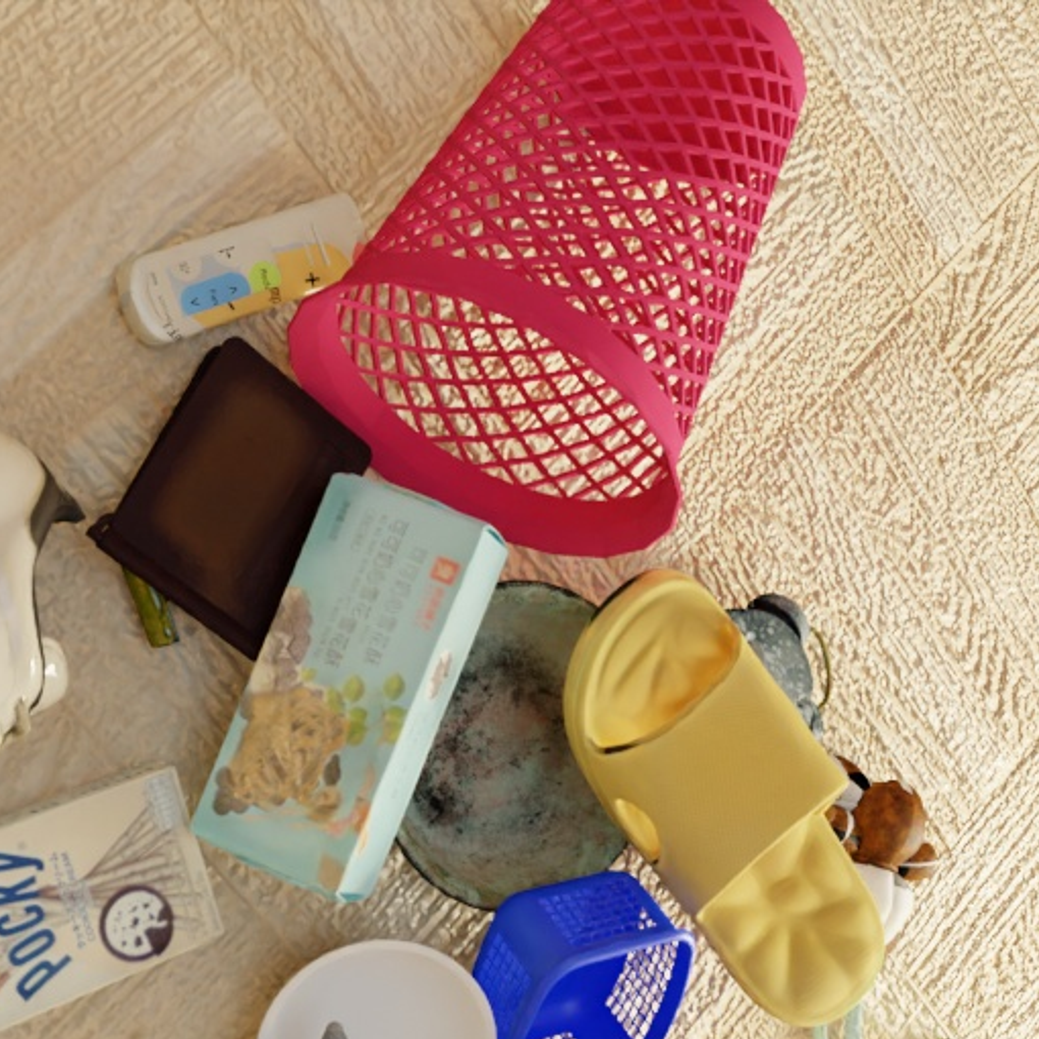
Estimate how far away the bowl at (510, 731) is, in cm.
89.6
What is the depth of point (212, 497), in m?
0.804
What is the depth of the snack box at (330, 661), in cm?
81.6
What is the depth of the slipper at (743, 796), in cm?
89.4
